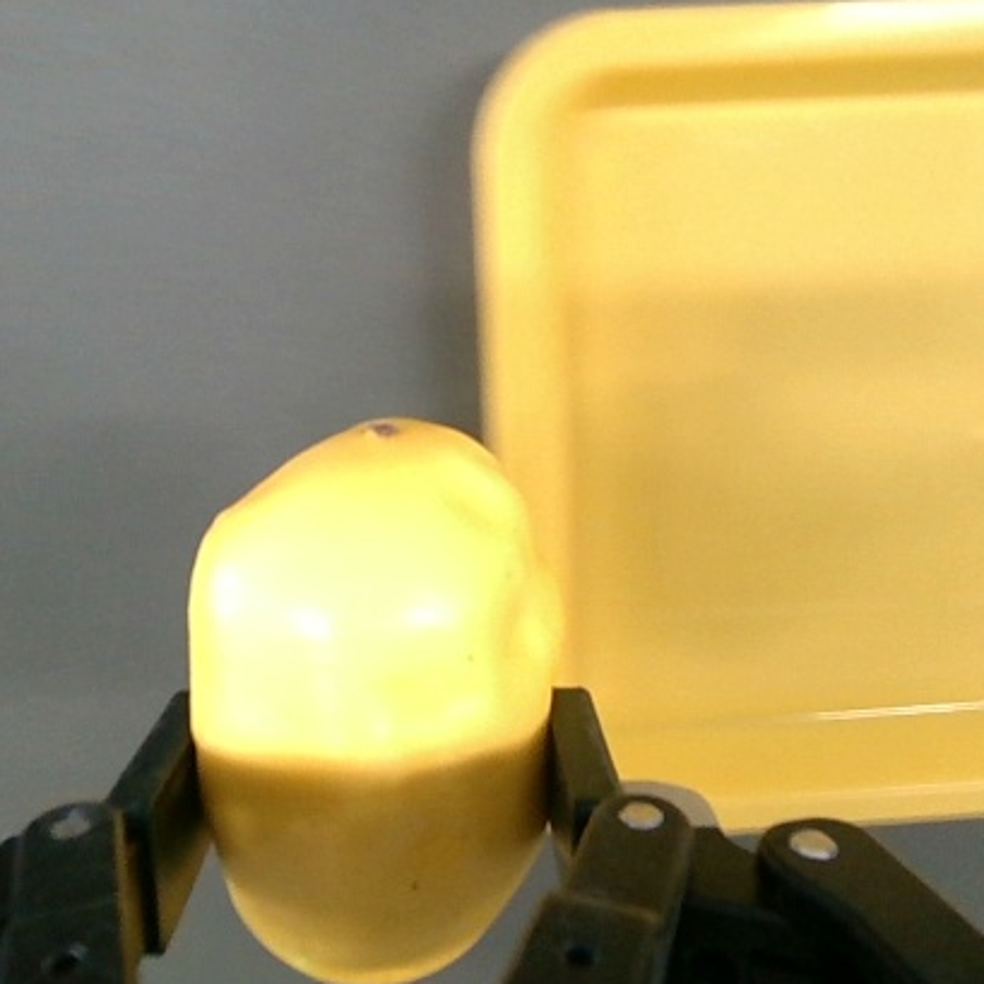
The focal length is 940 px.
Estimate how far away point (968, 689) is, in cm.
33.9
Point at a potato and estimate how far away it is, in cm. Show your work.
Pixel: (371, 629)
Opposite edges: (191, 702), (549, 702)
Span in the image = 549 - 191 = 358 px
Physical span ≈ 5.4 cm
Distance from the camera = focal length × physical span / span in the image = 940 × 5.4 / 358 = 14.2 cm
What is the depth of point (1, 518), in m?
0.31
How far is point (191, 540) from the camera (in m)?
0.32
